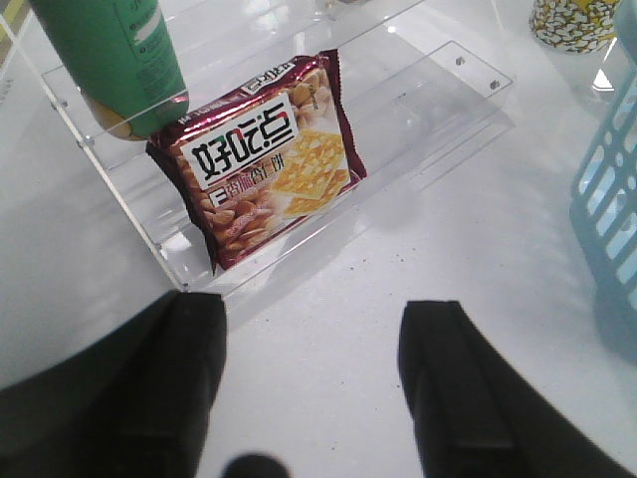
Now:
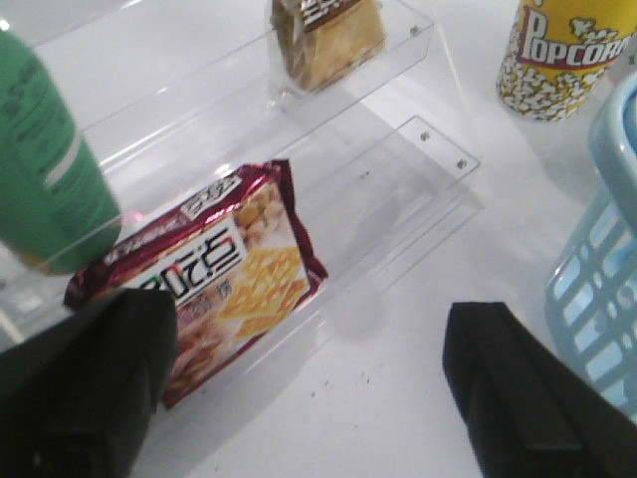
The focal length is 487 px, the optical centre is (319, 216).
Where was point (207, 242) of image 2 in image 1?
[265, 113]
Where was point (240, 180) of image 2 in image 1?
[293, 65]
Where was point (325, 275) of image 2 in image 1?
[364, 174]
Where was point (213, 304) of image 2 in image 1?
[268, 174]
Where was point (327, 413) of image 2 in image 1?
[364, 286]
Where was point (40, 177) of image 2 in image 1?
[131, 33]
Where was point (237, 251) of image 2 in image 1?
[290, 127]
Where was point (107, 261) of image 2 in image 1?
[182, 120]
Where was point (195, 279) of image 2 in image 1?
[254, 146]
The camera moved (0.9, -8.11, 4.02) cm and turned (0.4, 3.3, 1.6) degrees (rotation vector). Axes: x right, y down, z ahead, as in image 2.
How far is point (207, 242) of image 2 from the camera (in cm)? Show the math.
Same point in image 1: (265, 113)
Lens distortion: small
Without the rotation = (265, 113) rotated by (-0.4, -3.3, -1.6) degrees = (234, 118)
Disparity in y = 118 − 242 = -124 px
Pixels from centre = 118 − 216 = -98 px
Depth = (focal length × move down − pixels from centre × move ahead) / disparity = (487 × (-8.11) − (-98) × 4.02) / (-124) = (-3949.57 − (-393.96)) / (-124) = -3555.61 / (-124) = 28.7 cm
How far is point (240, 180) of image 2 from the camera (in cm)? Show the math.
Same point in image 1: (293, 65)
Lens distortion: small
Without the rotation = (293, 65) rotated by (-0.4, -3.3, -1.6) degrees = (261, 69)
Disparity in y = 69 − 180 = -111 px
Pixels from centre = 69 − 216 = -147 px
Depth = (focal length × move down − pixels from centre × move ahead) / disparity = (487 × (-8.11) − (-147) × 4.02) / (-111) = (-3949.57 − (-590.94)) / (-111) = -3358.63 / (-111) = 30.3 cm
